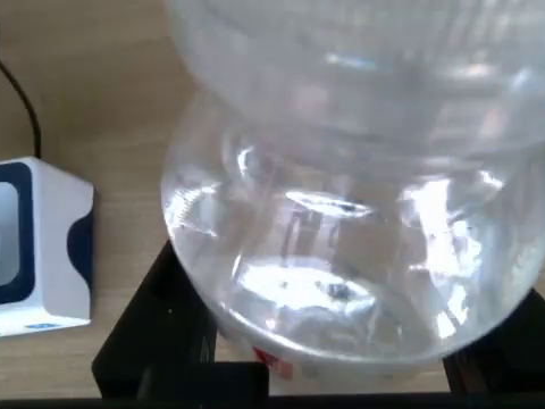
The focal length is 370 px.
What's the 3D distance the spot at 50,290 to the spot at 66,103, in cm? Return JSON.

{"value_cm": 18.4}

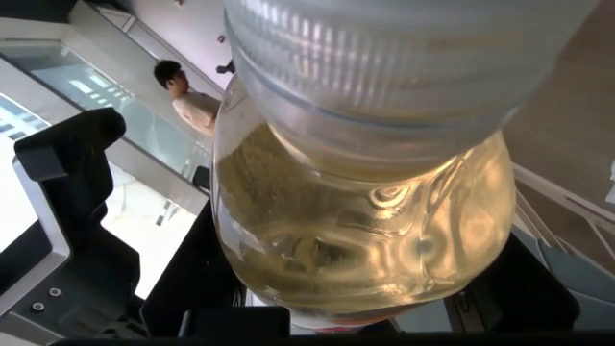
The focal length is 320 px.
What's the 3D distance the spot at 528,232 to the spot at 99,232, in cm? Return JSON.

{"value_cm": 118.3}

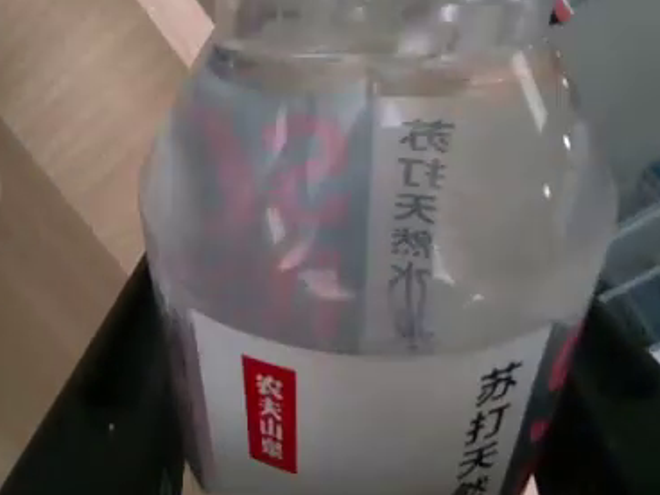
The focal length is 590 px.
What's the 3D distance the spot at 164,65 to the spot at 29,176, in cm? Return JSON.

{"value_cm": 16.0}

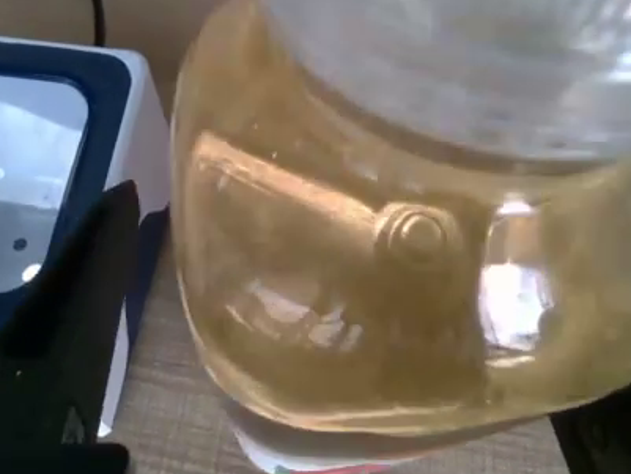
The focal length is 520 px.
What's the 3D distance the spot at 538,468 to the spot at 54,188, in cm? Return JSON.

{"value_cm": 17.3}

